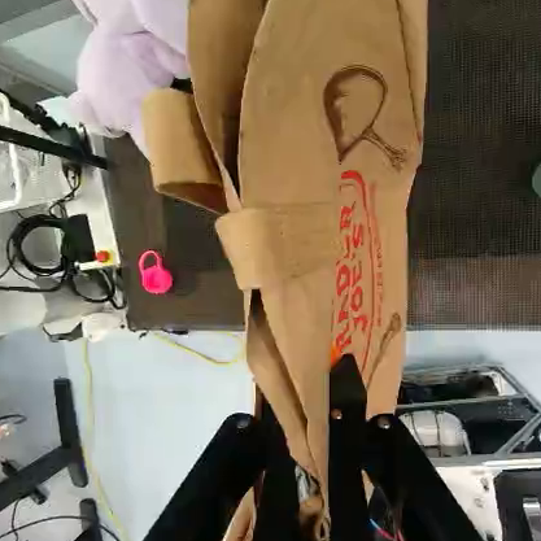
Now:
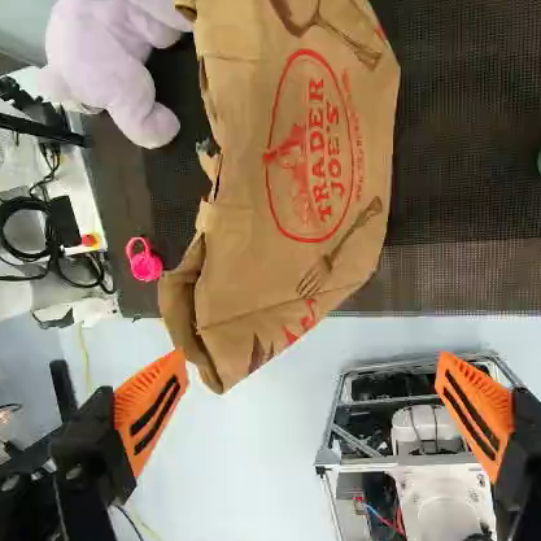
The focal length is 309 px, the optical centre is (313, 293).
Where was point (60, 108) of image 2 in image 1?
[84, 133]
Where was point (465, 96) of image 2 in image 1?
[461, 121]
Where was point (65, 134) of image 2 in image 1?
[87, 156]
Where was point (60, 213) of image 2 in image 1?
[77, 230]
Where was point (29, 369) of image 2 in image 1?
[32, 386]
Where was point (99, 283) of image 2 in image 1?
[109, 298]
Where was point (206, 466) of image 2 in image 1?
hidden
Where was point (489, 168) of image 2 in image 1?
[487, 186]
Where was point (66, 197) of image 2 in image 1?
[84, 216]
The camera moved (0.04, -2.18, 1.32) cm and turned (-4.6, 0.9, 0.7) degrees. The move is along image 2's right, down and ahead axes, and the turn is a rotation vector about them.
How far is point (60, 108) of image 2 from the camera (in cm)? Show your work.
Match in image 1: (84, 133)
Lens distortion: too large to triangulate
Depth by eye: about 69.4 cm
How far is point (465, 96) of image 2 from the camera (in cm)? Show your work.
Match in image 1: (461, 121)
Lens distortion: small
Without the rotation = (461, 121) rotated by (4.6, -0.9, -0.7) degrees = (460, 87)
Shift in y = 87 - 96 = -9 px, too small to triangulate
Depth by eye: about 44.8 cm
